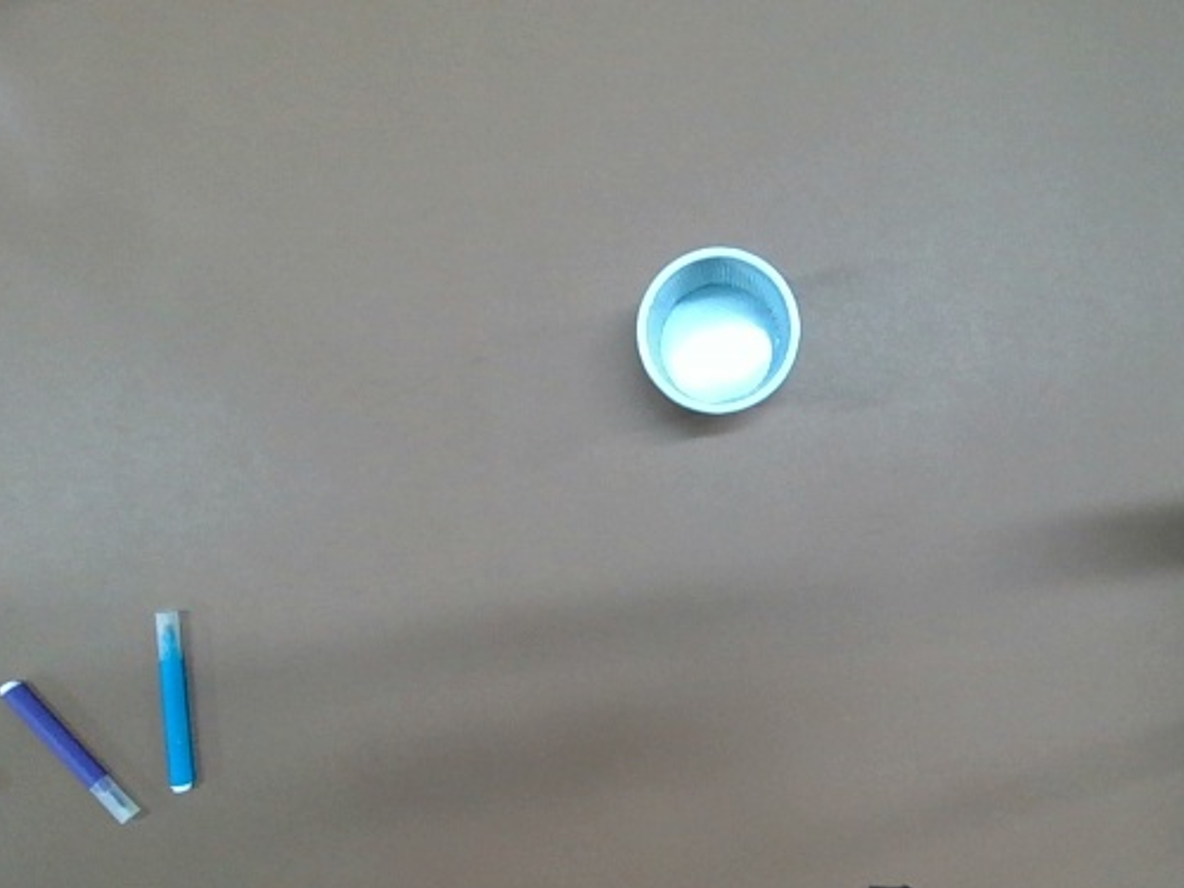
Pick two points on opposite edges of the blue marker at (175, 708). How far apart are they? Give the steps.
Physical size ≈ 13.3 cm
Edges: (167, 611), (183, 793)
Apparent size = sqrt((183 - 167)^2 + (793 - 611)^2) = 183 px
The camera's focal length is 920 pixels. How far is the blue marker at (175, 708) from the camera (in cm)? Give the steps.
Distance = focal length * physical size / apparent size = 920 * 13.3 / 183 = 66.9 cm
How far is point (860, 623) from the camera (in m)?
0.616
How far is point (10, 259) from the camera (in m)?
0.627
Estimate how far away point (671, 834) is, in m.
0.646
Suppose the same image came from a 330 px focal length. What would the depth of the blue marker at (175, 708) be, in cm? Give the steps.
Distance = focal length * physical size / apparent size = 330 * 13.3 / 183 = 24.0 cm
